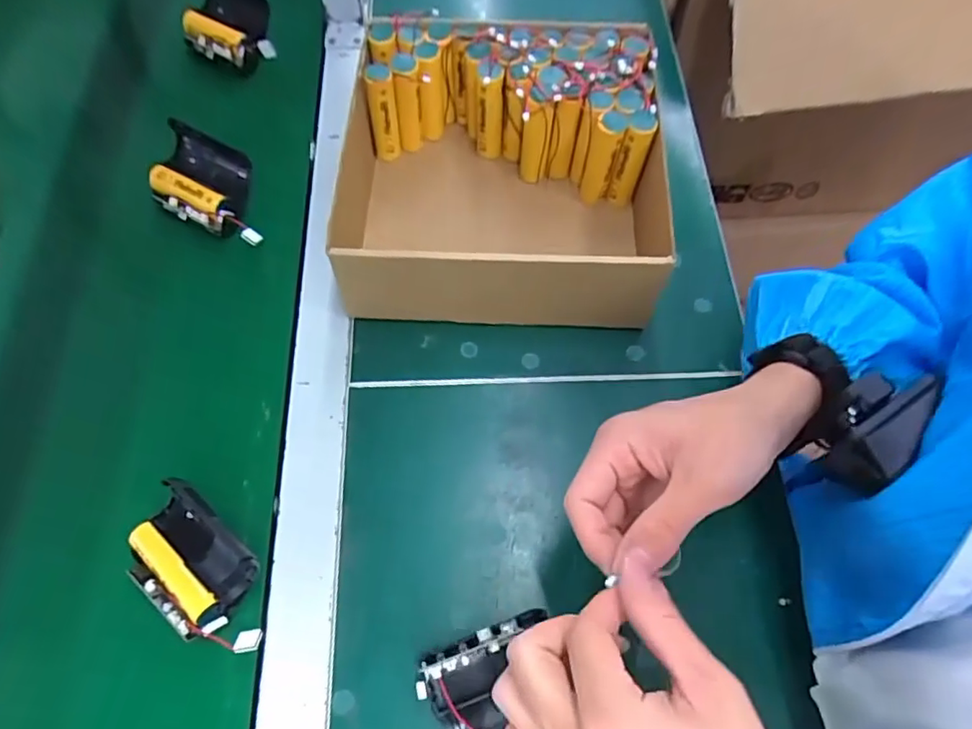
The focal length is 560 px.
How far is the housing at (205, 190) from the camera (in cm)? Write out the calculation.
Edges: (149, 184), (263, 236)
Actual size ≈ 10.2 cm
Size in the image = sqrt((263 - 149)^2 + (236 - 184)^2) = 125 px
Distance from the camera = focal length * actual size / size in the image = 560 * 10.2 / 125 = 45.7 cm
